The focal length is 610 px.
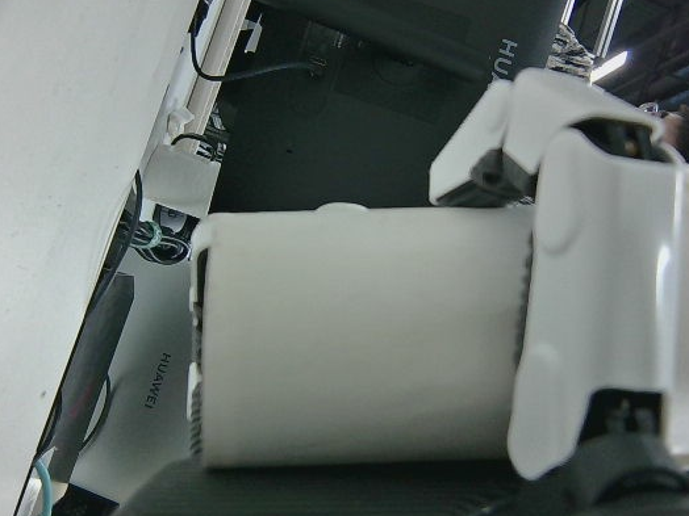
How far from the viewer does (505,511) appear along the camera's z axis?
0.093 m

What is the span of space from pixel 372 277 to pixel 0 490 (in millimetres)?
382

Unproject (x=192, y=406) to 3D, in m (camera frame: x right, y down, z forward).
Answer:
(-0.030, 0.029, 0.120)

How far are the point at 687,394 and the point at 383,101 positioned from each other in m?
0.596

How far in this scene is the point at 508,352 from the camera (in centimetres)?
10.9

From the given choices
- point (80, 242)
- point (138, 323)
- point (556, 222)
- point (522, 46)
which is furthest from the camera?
point (138, 323)

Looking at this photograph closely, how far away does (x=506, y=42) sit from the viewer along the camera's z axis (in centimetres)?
67.1

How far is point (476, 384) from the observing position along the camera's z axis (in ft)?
0.354

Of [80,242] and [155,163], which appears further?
[155,163]

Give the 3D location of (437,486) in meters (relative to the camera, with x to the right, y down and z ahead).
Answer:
(0.017, 0.041, 0.108)

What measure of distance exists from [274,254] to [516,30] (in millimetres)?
640

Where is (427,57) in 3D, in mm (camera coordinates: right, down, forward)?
(83, -200, 608)

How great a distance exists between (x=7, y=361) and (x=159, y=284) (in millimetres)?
452

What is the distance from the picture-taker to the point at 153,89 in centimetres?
43.1

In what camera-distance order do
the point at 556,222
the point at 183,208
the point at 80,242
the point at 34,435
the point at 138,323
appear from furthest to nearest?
the point at 183,208 > the point at 138,323 > the point at 34,435 > the point at 80,242 > the point at 556,222

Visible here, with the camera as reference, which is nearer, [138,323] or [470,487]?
[470,487]

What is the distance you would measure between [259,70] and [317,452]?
2.012 ft

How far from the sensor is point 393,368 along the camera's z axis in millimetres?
108

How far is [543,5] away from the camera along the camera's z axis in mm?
671

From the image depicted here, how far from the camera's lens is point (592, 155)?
0.292 feet

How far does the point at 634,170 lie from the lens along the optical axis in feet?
0.284

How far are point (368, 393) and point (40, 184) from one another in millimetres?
248
